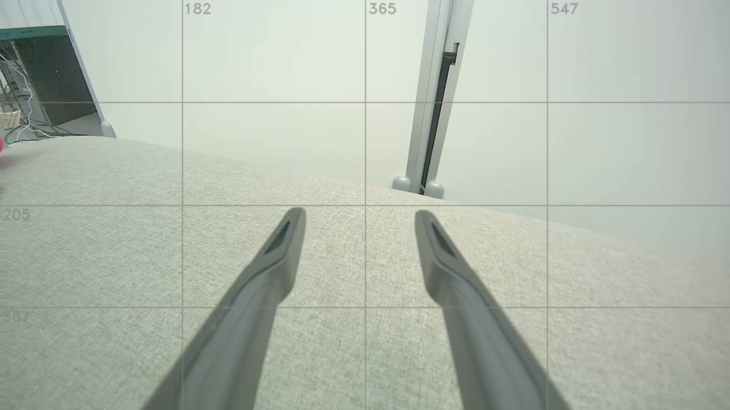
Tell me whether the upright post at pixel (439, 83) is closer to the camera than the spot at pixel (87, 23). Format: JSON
{"value": true}
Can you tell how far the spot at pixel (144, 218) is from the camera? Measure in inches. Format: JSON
{"value_in": 9.0}
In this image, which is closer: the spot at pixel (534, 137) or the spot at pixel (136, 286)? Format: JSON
{"value": "spot at pixel (136, 286)"}
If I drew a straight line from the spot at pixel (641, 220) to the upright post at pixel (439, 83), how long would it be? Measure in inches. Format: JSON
{"value_in": 17.1}
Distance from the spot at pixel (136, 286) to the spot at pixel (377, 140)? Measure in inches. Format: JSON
{"value_in": 18.6}
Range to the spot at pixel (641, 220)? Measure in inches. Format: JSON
{"value_in": 18.7}
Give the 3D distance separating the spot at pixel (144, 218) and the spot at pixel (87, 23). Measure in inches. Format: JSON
{"value_in": 33.4}
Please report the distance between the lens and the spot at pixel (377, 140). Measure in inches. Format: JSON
{"value_in": 22.5}
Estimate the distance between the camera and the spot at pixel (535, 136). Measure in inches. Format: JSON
{"value_in": 18.7}
